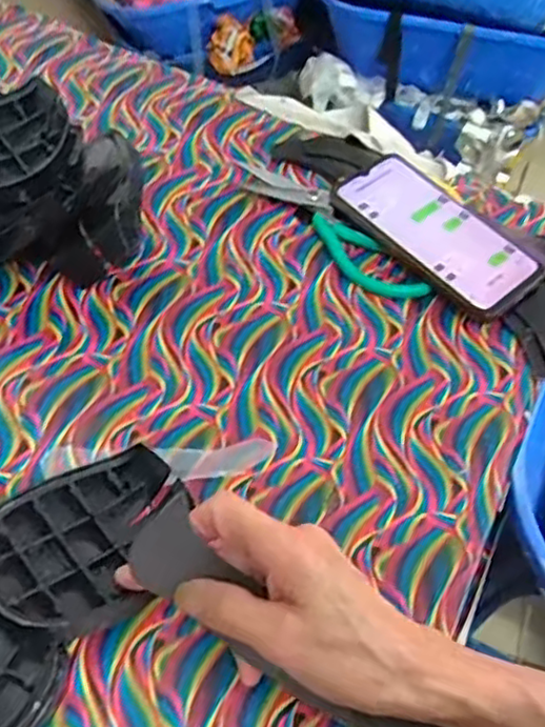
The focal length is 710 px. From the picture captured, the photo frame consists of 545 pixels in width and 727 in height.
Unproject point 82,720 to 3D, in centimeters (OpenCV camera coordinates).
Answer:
(-9.3, 17.5, 34.5)

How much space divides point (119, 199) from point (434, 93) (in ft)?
4.82

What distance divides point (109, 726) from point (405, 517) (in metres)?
0.20

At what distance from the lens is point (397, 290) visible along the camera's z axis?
53.1 cm

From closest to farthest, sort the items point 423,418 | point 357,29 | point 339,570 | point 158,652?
point 339,570 → point 158,652 → point 423,418 → point 357,29

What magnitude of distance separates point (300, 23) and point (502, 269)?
1.60 meters

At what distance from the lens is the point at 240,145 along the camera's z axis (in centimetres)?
62.6

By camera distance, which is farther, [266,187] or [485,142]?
[485,142]

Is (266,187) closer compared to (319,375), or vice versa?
(319,375)

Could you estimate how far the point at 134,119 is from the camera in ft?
2.08

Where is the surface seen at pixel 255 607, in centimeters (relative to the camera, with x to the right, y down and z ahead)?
(-0.8, 11.3, 32.3)

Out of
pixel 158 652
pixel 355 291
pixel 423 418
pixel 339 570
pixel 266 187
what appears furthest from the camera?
pixel 266 187

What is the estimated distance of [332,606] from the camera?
1.025 ft

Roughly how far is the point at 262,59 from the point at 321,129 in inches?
50.43

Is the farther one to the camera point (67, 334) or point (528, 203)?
point (528, 203)

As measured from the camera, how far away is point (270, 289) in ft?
1.72

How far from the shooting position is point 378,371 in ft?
1.60

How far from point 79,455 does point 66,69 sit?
1.351 ft

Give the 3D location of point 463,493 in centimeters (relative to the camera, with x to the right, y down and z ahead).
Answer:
(11.9, 8.1, 43.2)

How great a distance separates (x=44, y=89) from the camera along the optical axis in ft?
1.71

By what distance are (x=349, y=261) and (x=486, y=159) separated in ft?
4.07

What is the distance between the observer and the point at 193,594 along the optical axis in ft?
1.11

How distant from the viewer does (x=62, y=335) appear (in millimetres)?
490
